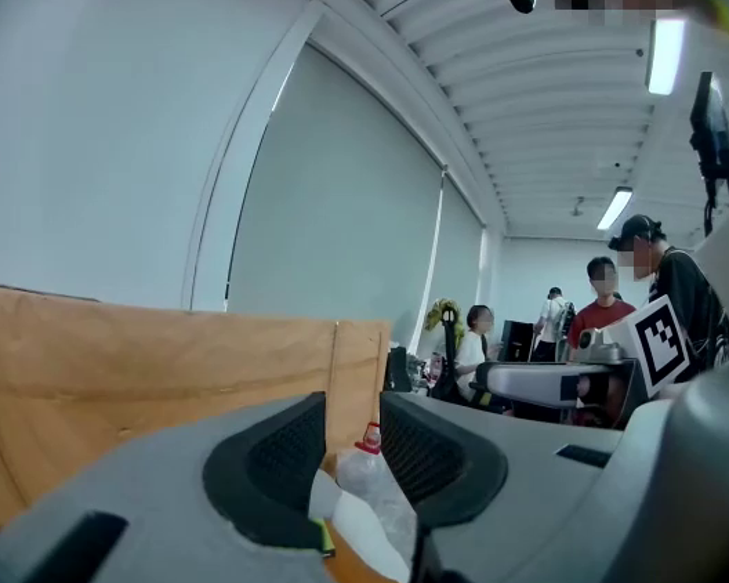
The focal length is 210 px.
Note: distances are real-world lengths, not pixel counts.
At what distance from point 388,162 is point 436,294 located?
1298 mm

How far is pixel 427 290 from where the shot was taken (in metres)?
1.858

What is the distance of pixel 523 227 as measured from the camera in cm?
325.2

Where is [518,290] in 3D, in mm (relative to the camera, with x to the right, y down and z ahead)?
(2721, -12, 3261)

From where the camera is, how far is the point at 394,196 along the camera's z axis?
138.0 cm

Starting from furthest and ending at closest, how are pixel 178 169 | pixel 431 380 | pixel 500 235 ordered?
pixel 500 235, pixel 431 380, pixel 178 169

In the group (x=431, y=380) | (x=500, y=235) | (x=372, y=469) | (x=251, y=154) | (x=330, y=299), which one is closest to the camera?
(x=251, y=154)

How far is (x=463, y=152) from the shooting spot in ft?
5.768

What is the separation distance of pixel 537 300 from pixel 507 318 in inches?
24.97

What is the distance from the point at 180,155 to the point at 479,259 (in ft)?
11.472

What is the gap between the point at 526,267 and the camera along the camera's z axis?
3.258 m

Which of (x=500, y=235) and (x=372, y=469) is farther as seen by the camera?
(x=500, y=235)

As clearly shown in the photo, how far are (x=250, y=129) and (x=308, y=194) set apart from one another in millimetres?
409

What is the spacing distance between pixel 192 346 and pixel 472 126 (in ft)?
8.273

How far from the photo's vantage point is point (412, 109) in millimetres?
1275

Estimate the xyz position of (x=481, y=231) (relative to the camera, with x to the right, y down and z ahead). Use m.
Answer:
(1.818, -0.929, 2.975)

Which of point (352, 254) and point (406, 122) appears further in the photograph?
point (406, 122)

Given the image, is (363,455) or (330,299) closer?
(363,455)

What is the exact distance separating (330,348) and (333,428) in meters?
0.408

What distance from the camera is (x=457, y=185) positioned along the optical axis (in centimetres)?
210.4

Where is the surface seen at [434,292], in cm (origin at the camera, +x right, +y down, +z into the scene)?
(67.8, 0.7, 198.4)

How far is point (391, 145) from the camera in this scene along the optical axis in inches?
51.47

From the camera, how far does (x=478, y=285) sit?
300.1 centimetres
